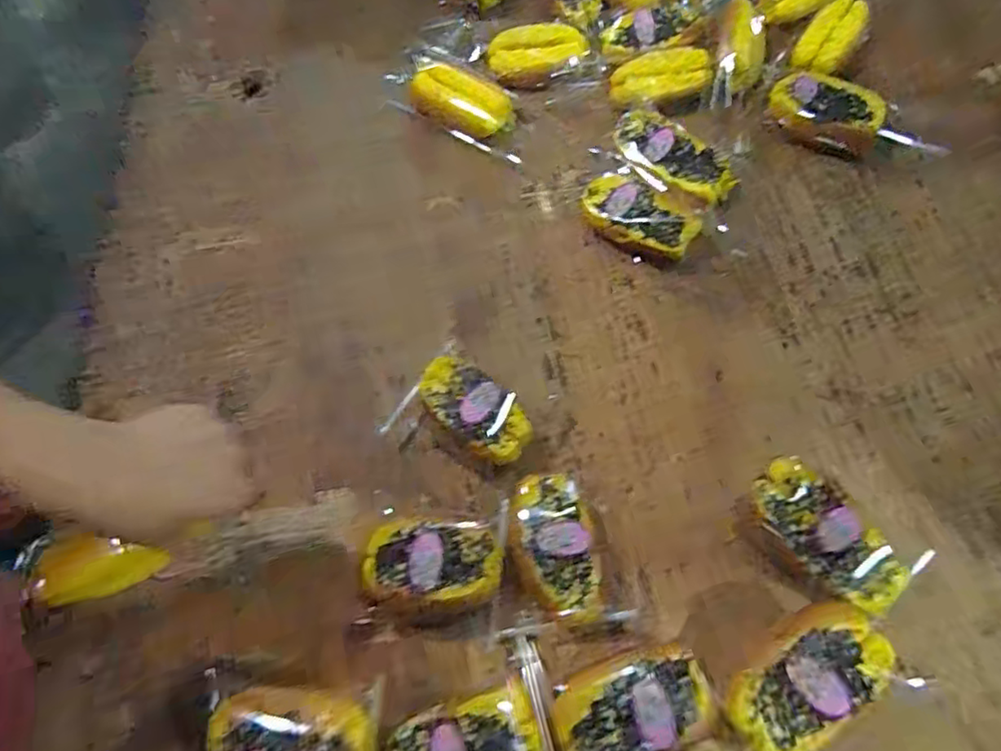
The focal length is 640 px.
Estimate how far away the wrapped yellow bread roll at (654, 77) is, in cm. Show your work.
Edge pixels: (608, 80), (713, 75)
Actual size ≈ 12.5 cm
Size in the image = √((713 − 608)² + (80 − 75)²) = 105 px
Depth = focal length × actual size ÷ size in the image = 640 × 12.5 ÷ 105 = 76.2 cm
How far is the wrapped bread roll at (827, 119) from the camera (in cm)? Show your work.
Edge pixels: (768, 92), (886, 126)
Actual size ≈ 13.8 cm
Size in the image = √((886 − 768)² + (126 − 92)²) = 123 px
Depth = focal length × actual size ÷ size in the image = 640 × 13.8 ÷ 123 = 71.8 cm
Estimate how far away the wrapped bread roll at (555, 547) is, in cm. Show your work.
Edge pixels: (541, 474), (565, 621)
Actual size ≈ 12.2 cm
Size in the image = √((565 − 541)² + (621 − 474)²) = 149 px
Depth = focal length × actual size ÷ size in the image = 640 × 12.2 ÷ 149 = 52.4 cm
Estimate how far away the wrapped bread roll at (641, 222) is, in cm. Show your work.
Edge pixels: (585, 186), (689, 250)
Actual size ≈ 12.8 cm
Size in the image = √((689 − 585)² + (250 − 186)²) = 122 px
Depth = focal length × actual size ÷ size in the image = 640 × 12.8 ÷ 122 = 67.1 cm
